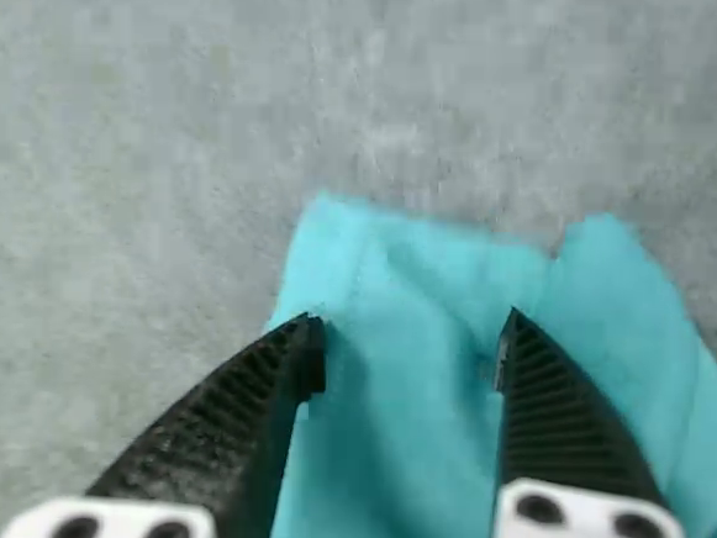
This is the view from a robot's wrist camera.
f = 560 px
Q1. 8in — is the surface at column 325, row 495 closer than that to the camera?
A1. yep

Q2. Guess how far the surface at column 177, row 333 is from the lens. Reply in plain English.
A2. Seen from the camera, the surface at column 177, row 333 lies at a depth of 5.5in.

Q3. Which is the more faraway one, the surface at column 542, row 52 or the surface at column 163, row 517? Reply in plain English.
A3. Between the surface at column 542, row 52 and the surface at column 163, row 517, the more distant from the lens is the surface at column 542, row 52.

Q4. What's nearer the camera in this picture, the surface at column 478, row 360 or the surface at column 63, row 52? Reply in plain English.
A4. Of the two, the surface at column 478, row 360 and the surface at column 63, row 52, the one nearest the camera is the surface at column 478, row 360.

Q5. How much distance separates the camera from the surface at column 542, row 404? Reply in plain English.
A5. The surface at column 542, row 404 has a depth from the camera of 3.9in.

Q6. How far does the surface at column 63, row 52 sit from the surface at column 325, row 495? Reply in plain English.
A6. The surface at column 325, row 495 and the surface at column 63, row 52 sit about 5.6in from each other.

